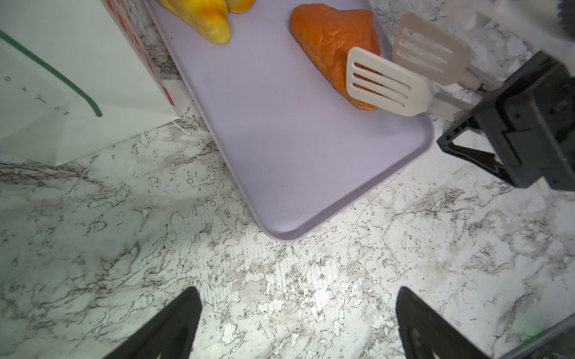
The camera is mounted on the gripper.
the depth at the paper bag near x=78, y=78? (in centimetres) ~12.6cm
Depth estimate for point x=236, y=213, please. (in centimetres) ~21.1cm
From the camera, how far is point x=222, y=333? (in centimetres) ~19.2cm
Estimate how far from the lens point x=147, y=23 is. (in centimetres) ~21.4cm
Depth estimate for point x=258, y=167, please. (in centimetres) ~22.0cm
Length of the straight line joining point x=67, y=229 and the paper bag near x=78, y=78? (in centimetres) ~12.5cm
